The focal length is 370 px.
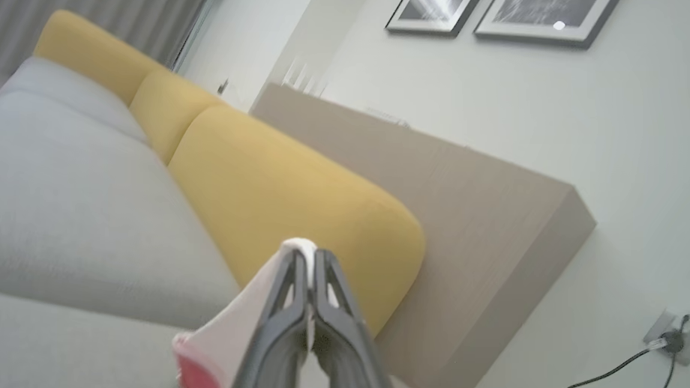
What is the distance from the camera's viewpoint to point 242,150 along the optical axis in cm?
111.0

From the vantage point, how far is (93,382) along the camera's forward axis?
11.27 inches

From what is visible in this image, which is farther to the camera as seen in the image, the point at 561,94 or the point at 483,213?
the point at 561,94

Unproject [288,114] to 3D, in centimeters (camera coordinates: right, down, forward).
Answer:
(-25.5, -35.2, 166.5)

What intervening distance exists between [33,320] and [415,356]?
754 mm

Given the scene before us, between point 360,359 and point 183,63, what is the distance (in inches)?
139.87

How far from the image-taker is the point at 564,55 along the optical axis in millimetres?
1220

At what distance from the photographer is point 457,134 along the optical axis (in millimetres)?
1361

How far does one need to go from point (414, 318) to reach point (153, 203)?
0.687 meters

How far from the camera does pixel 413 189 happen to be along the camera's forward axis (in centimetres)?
105.0

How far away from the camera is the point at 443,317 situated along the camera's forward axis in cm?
84.2

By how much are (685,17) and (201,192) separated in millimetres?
1441

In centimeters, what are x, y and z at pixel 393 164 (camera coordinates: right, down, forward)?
(14.3, -8.7, 113.7)

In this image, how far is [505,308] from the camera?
856 millimetres

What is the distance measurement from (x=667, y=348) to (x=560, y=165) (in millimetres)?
520

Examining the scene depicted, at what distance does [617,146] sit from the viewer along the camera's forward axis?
1.018 m

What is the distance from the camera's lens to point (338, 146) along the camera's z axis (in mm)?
1342

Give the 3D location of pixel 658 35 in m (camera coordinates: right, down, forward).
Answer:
(0.836, -0.424, 1.066)

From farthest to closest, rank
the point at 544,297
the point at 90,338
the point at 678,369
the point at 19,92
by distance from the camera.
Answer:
the point at 19,92 → the point at 544,297 → the point at 678,369 → the point at 90,338

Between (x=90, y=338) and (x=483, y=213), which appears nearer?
(x=90, y=338)

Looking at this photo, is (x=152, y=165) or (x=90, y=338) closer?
(x=90, y=338)

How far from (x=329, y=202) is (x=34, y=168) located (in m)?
0.579

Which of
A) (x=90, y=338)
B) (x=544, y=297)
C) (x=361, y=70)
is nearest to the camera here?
(x=90, y=338)
